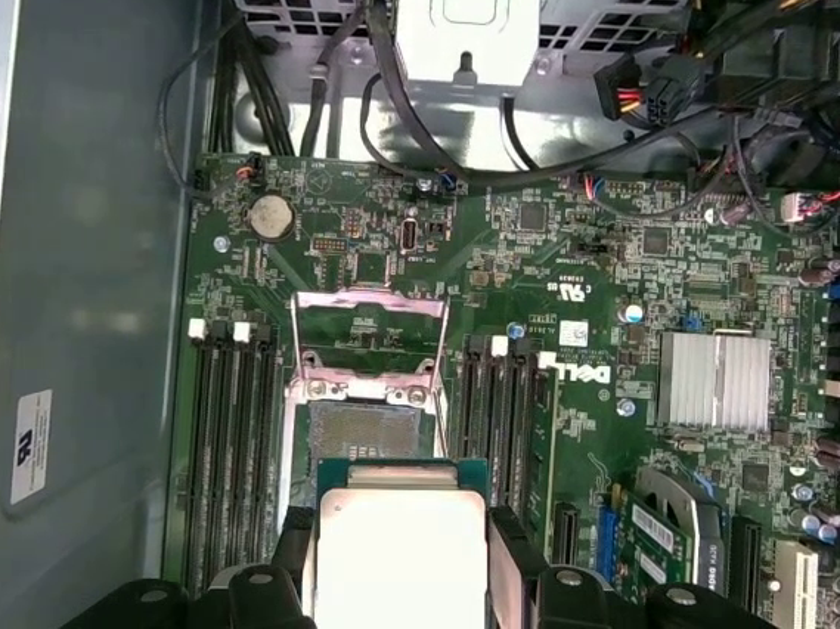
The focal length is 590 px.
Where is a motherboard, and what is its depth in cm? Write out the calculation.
Location: (628, 363)
Edge pixels: (178, 370), (823, 409)
Span in the image = √((823 − 178)² + (409 − 370)²) = 646 px
True span ≈ 30.1 cm
Depth = focal length × true span ÷ span in the image = 590 × 30.1 ÷ 646 = 27.5 cm
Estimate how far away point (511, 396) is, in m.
0.268
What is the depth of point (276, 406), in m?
0.274
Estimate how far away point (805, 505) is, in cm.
26.6
